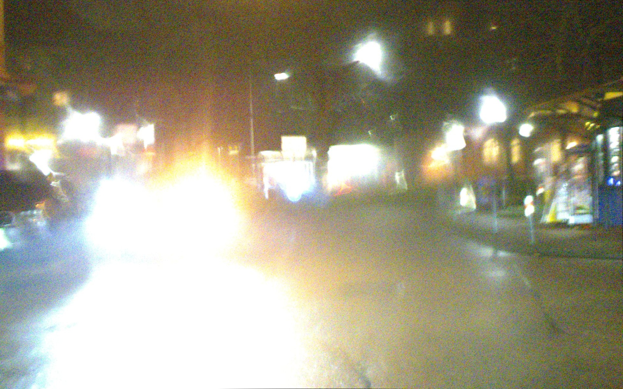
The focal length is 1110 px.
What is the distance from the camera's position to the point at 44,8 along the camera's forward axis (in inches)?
1551

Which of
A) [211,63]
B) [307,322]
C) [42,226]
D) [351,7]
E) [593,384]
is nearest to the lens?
[593,384]

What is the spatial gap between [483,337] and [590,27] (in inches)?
852

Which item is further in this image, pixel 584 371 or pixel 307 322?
pixel 307 322

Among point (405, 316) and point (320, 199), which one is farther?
point (320, 199)

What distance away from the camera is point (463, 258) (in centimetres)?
1781

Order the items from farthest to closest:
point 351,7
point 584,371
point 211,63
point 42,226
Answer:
point 351,7 → point 211,63 → point 42,226 → point 584,371

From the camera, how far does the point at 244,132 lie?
46.6 metres

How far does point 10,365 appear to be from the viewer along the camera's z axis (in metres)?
8.83

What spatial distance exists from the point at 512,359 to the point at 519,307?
2922 mm

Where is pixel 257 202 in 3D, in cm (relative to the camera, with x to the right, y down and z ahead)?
(-218, 50, 4687)

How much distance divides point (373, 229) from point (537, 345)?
37.5 meters

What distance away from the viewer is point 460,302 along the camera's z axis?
39.0ft

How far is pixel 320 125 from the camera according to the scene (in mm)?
46684

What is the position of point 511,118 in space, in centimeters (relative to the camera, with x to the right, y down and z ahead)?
(678, -241, 3722)

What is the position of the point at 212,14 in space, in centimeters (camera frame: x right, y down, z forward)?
(-427, -768, 4872)

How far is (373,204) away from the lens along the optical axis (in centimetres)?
4659

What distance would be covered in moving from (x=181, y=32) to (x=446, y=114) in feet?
48.3

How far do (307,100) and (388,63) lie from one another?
375cm

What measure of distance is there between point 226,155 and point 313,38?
607cm

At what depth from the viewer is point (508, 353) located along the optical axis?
8837mm

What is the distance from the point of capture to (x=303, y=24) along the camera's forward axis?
46048mm

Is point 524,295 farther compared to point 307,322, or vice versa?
point 524,295
